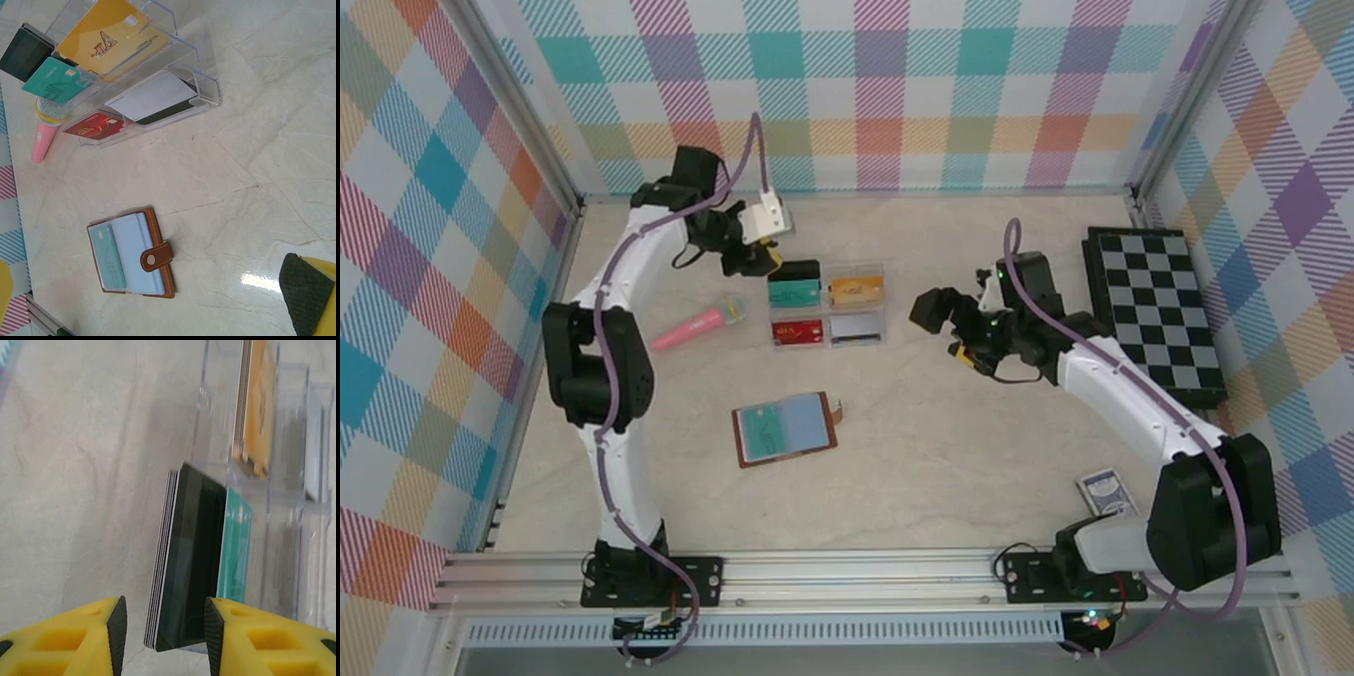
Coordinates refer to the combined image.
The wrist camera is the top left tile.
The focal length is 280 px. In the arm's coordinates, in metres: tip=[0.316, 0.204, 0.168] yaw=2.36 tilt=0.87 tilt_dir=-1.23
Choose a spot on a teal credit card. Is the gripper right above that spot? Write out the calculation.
Teal credit card: at (106, 258)
Spot straight below the gripper: (305, 197)
Error right in the picture ≈ -0.246 m
Error up in the picture ≈ -0.126 m
Picture right, in the arm's axes = (cos(yaw), sin(yaw)) = (cos(2.36), sin(2.36)) = (-0.710, 0.704)
Picture up, in the arm's axes = (-sin(yaw), cos(yaw)) = (-0.704, -0.710)
Move = error right × picture right + error up × picture up = -0.246 × (-0.710, 0.704) + (-0.126) × (-0.704, -0.710) = (0.263, -0.084) m
Goal = tip + move = (0.316, 0.204) + (0.263, -0.084) = (0.579, 0.120) m
Distance to move = √(0.263² + (-0.084)²) = 0.276 m
Lined up (within 0.02 m)? 0.276 ≥ 0.02, so no
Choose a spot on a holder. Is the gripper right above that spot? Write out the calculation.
Holder: at (130, 254)
Spot straight below the gripper: (305, 197)
Error right in the picture ≈ -0.193 m
Error up in the picture ≈ -0.103 m
Picture right, in the arm's axes = (cos(yaw), sin(yaw)) = (cos(2.36), sin(2.36)) = (-0.710, 0.704)
Picture up, in the arm's axes = (-sin(yaw), cos(yaw)) = (-0.704, -0.710)
Move = error right × picture right + error up × picture up = -0.193 × (-0.710, 0.704) + (-0.103) × (-0.704, -0.710) = (0.210, -0.063) m
Goal = tip + move = (0.316, 0.204) + (0.210, -0.063) = (0.526, 0.141) m
Distance to move = √(0.210² + (-0.063)²) = 0.219 m
Lined up (within 0.02 m)? 0.219 ≥ 0.02, so no
